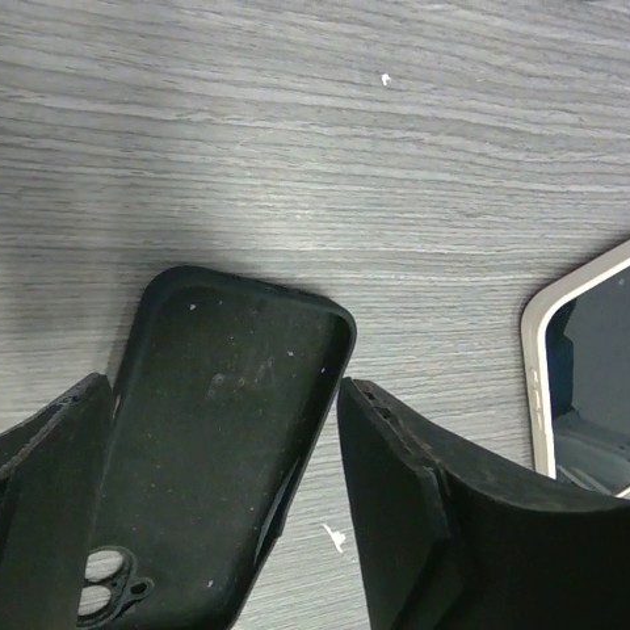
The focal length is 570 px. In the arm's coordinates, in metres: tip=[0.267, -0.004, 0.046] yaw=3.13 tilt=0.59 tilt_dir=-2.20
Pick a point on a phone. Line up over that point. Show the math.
Phone: at (601, 315)
Where the gripper would land: (193, 335)
Error right in the image ≈ 0.178 m
Error up in the image ≈ -0.018 m, after correcting for the viewing angle (in raw pixels, the point is above the landing spot)
Image right, in the arm's axes = (cos(yaw), sin(yaw)) = (cos(3.13), sin(3.13)) = (-1.000, 0.012)
Image up, in the arm's axes = (-sin(yaw), cos(yaw)) = (-0.012, -1.000)
Move = error right × image right + error up × image up = 0.178 × (-1.000, 0.012) + (-0.018) × (-0.012, -1.000) = (-0.178, 0.020) m
Target = tip + move = (0.267, -0.004) + (-0.178, 0.020) = (0.089, 0.016) m
Length of the move = √((-0.178)² + 0.020²) = 0.179 m
Lined up before moving (within 0.02 m)? 0.179 ≥ 0.02, so no
